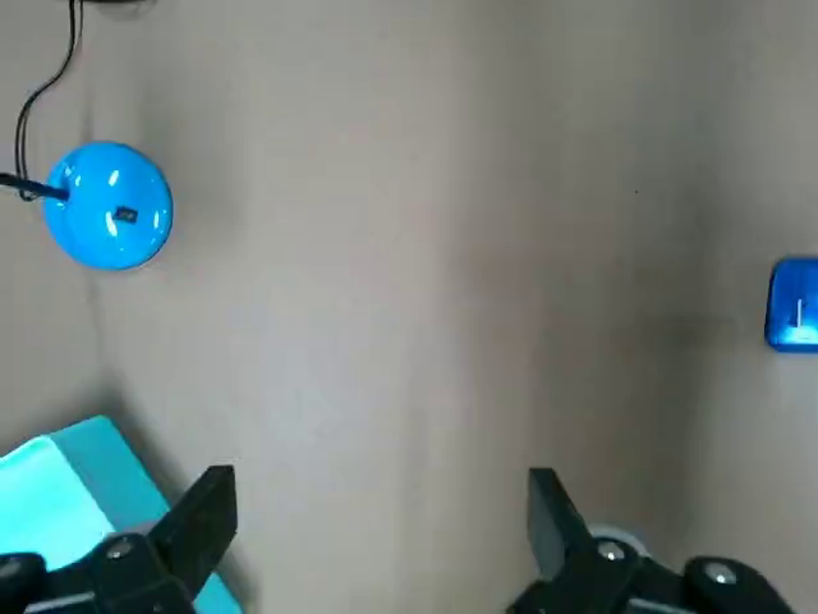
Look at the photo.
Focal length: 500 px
The left/right displacement of the screw at pixel (717, 572) relative to the tool tip is 2.5 inches to the right.
